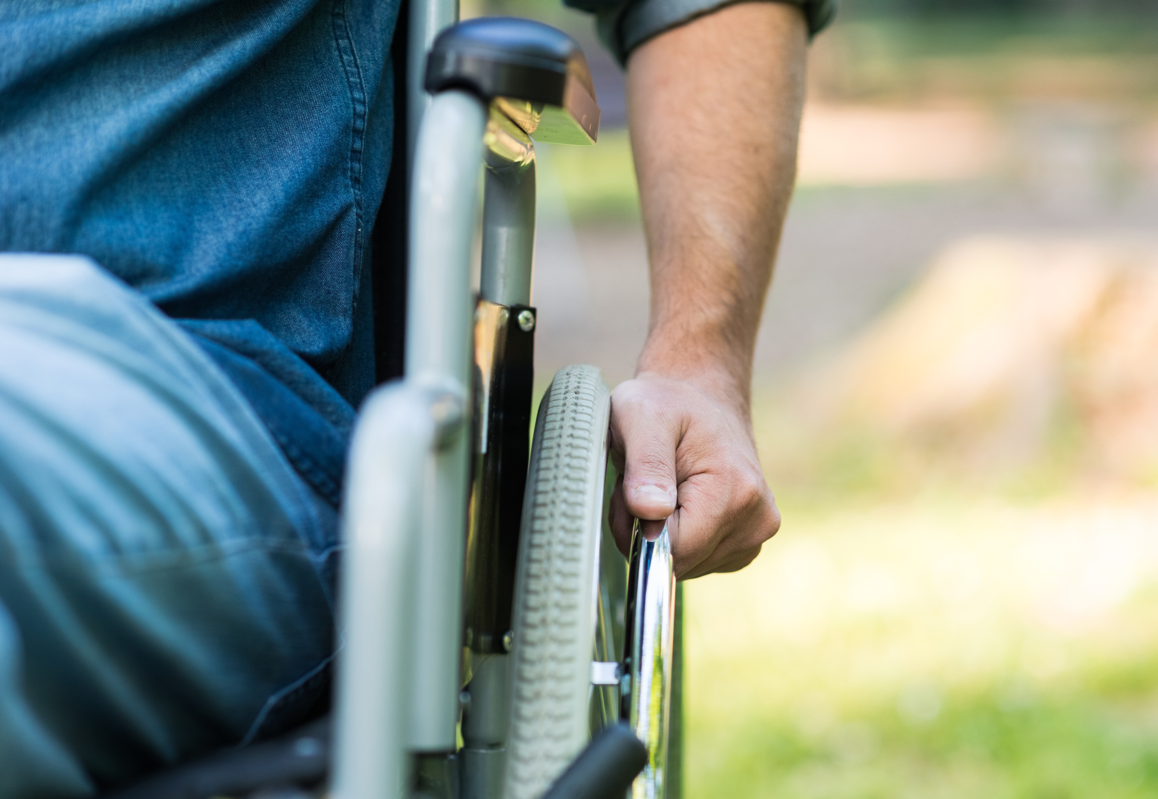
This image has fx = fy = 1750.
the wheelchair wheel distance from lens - 36 inches.
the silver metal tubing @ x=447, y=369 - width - 1 inch.
